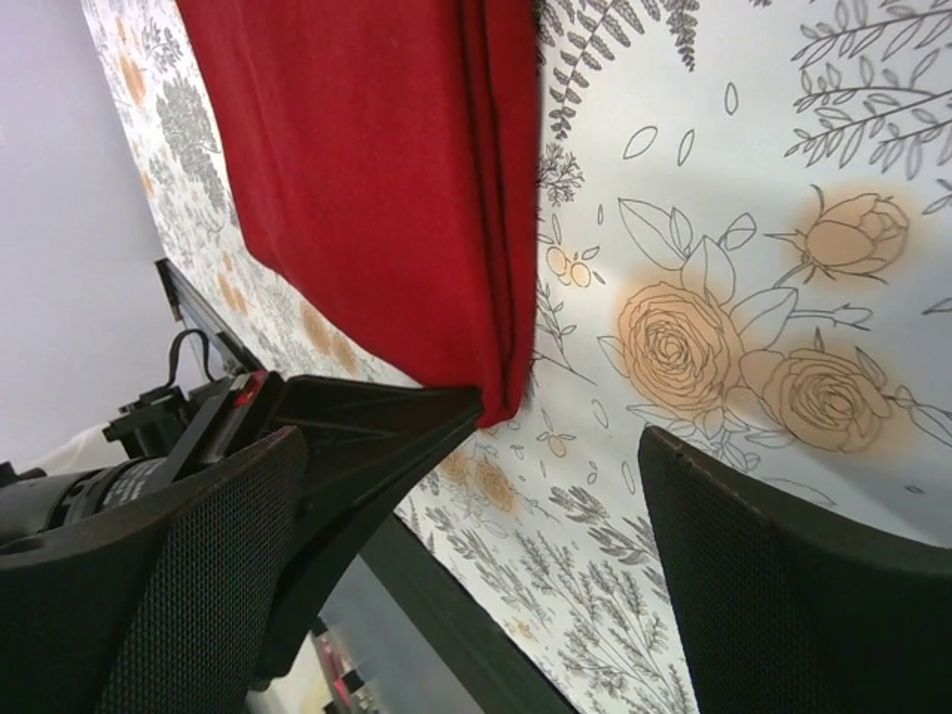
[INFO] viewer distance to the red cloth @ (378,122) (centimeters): 19.8
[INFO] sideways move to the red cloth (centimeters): 3.3 left
